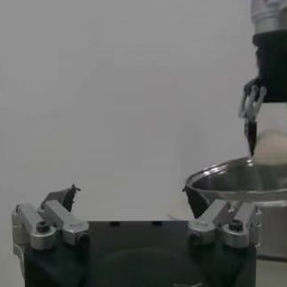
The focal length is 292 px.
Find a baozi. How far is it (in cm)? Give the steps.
Pixel: (273, 148)
Opposite edges: (275, 129), (275, 165)
Size in the image = 165 - 129 = 36 px
True size ≈ 5.5 cm
Depth = focal length * true size / size in the image = 292 * 5.5 / 36 = 44.6 cm
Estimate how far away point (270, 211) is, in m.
0.291
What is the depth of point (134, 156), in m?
0.697
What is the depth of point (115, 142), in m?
0.695
